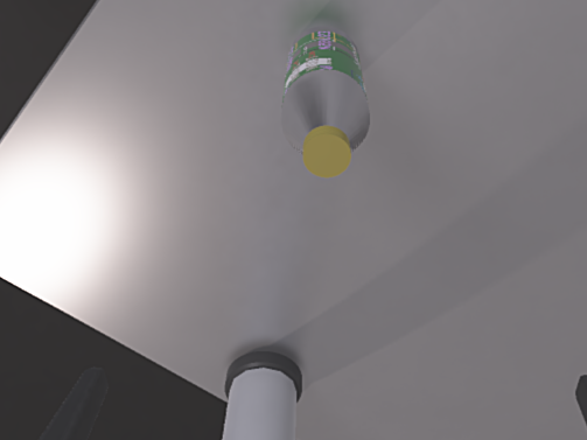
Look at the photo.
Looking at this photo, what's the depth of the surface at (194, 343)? 713 mm
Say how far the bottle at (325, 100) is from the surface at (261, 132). 174 mm
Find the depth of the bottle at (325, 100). 398 mm
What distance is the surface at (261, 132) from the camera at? 565 mm
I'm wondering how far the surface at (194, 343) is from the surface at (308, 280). 159 mm
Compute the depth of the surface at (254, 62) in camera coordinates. 529 mm
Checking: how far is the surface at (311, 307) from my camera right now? 680 mm
